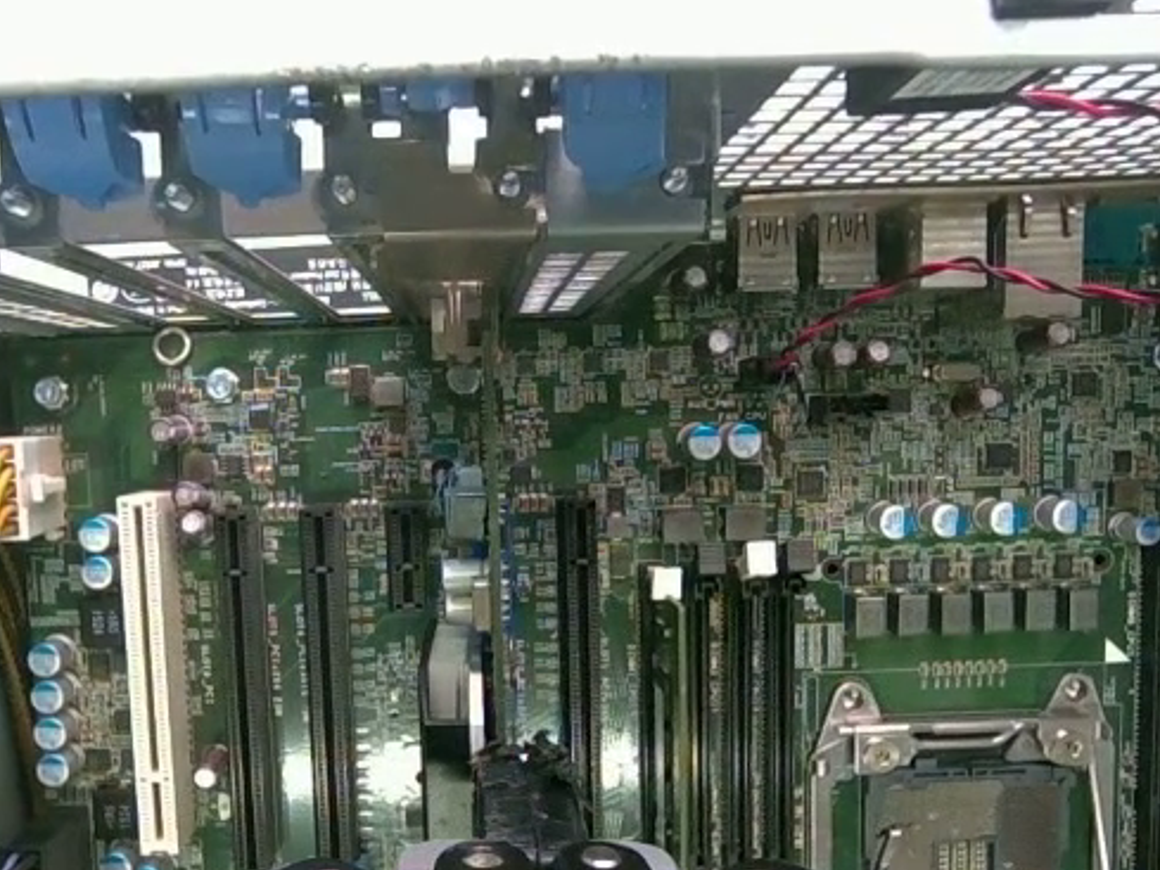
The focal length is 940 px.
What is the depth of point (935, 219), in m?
0.194
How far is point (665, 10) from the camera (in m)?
0.074
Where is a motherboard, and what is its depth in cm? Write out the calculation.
Location: (807, 603)
Opposite edges: (26, 571), (1144, 624)
Span in the image = sqrt((1144 - 26)**2 + (624 - 571)**2) = 1119 px
Physical span ~ 27.6 cm
Depth = focal length * physical span / span in the image = 940 * 27.6 / 1119 = 23.2 cm
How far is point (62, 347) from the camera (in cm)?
22.4
